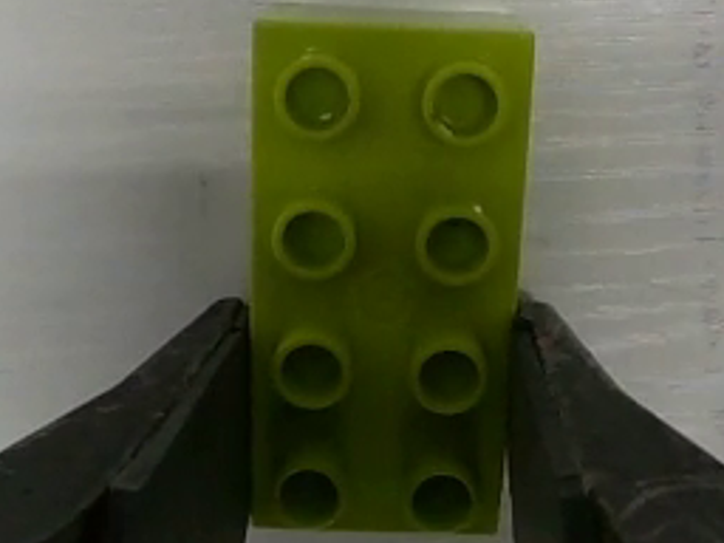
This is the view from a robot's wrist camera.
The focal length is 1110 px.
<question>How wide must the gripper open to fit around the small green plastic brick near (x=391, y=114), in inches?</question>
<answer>about 1.2 in</answer>
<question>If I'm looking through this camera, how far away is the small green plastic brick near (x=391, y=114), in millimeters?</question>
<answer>about 128 mm</answer>
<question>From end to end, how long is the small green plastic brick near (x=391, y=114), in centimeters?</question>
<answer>about 6.4 cm</answer>
